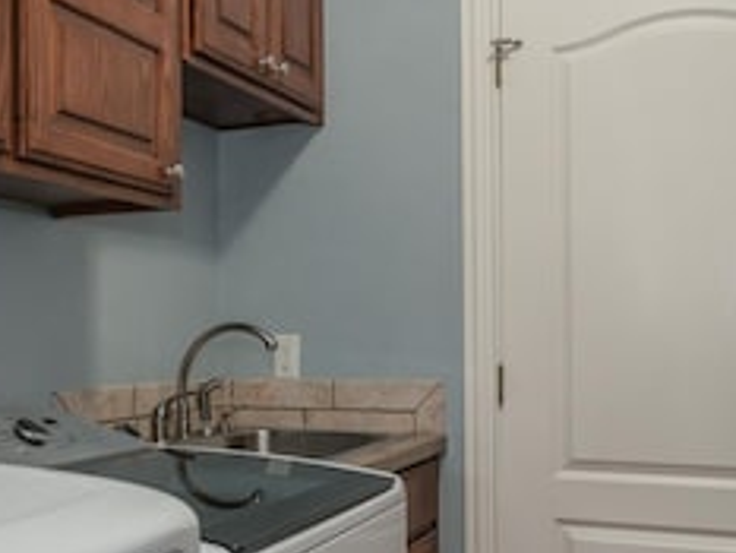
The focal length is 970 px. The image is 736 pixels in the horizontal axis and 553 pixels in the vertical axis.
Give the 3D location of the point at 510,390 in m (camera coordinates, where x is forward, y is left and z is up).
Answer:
(2.38, -0.34, -0.29)

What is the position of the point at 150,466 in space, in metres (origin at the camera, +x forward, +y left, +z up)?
(1.45, 0.34, -0.29)

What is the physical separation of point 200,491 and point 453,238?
1314 mm

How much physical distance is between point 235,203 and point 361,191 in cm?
37

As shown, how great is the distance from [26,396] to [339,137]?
1.08 meters

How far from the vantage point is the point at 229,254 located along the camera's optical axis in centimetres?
266

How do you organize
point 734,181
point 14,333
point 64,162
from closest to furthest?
point 64,162
point 14,333
point 734,181

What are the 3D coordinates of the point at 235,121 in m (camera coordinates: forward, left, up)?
(2.59, 0.35, 0.40)

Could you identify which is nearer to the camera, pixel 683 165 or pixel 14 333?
pixel 14 333

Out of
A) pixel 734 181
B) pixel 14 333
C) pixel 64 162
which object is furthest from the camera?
pixel 734 181

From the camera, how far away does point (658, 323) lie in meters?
2.28

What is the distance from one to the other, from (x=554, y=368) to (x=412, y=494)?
462 millimetres

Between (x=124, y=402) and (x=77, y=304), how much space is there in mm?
270

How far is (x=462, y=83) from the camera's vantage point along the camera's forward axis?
247cm

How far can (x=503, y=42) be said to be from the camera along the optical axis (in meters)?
2.45

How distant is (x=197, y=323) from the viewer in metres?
2.55

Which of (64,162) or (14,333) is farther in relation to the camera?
(14,333)

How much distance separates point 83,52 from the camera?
163 centimetres

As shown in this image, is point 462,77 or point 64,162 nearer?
point 64,162

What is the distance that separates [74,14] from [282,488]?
855 millimetres

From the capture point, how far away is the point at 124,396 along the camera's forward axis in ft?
7.31

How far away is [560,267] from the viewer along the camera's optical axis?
236 cm

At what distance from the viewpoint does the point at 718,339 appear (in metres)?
2.23
